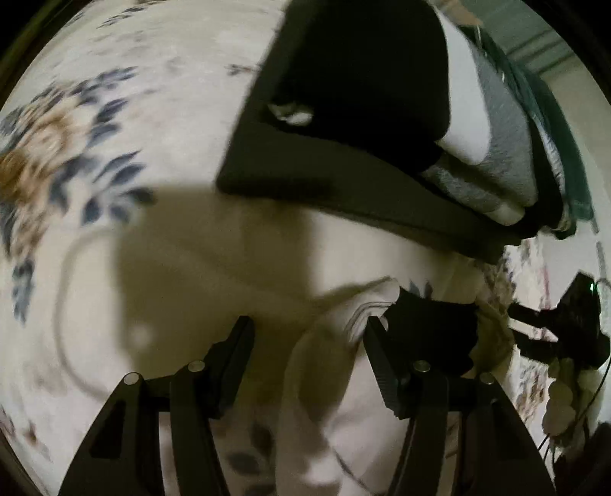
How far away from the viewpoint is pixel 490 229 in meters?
0.145

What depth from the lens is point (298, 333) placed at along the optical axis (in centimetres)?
12.4

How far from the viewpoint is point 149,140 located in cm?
10.2

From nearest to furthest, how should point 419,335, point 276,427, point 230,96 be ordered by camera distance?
point 276,427, point 230,96, point 419,335

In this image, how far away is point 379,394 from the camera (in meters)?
0.137

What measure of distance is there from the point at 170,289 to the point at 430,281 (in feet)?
0.632

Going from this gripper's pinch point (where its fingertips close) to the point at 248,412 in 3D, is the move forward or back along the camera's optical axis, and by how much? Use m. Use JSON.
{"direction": "back", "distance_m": 0.029}

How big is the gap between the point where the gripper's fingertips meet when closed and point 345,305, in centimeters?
2.4

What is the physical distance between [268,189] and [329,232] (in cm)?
4.9

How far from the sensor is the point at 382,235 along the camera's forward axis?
0.168m

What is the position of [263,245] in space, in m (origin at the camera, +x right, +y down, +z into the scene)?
(-0.024, -0.006, 0.126)

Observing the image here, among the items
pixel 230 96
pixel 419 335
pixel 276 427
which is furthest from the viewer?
pixel 419 335

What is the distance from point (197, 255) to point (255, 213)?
40 millimetres

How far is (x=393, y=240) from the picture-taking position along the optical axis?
172mm

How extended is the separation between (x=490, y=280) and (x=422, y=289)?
0.173 meters

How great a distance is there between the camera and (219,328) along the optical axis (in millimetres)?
106

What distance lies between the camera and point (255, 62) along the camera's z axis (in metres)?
0.150

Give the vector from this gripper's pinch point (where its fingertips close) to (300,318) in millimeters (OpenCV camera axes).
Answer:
(-4, -1, -4)

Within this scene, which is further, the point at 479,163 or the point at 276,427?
the point at 276,427

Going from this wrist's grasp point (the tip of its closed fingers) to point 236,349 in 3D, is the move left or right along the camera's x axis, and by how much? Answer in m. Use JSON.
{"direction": "left", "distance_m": 0.029}

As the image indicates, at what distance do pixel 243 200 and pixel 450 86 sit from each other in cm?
12.3

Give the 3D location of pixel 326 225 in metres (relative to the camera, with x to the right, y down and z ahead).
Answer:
(0.012, -0.020, 0.147)

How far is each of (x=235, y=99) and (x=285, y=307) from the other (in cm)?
14.7

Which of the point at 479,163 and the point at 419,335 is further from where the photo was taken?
the point at 419,335

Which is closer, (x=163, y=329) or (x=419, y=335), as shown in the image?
(x=163, y=329)

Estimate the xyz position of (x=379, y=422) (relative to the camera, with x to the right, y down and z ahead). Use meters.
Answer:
(0.051, 0.120, 0.132)

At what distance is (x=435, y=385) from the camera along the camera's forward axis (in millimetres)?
61
